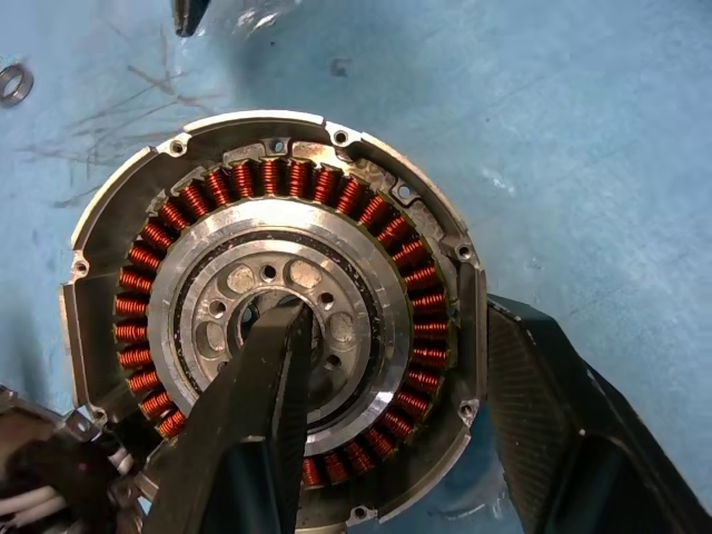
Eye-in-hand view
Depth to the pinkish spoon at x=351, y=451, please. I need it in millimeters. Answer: I can't see the pinkish spoon here.
Can you see the motor housing? (yes/no) Answer: yes
Which one is farther, camera-wise: pixel x=67, y=40 or pixel x=628, y=362? Answer: pixel x=67, y=40
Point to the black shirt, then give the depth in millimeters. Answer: This photo doesn't show any black shirt.
Judging from the image, how far is pixel x=52, y=21 from pixel x=43, y=256, in millimeters? Answer: roughly 124 mm
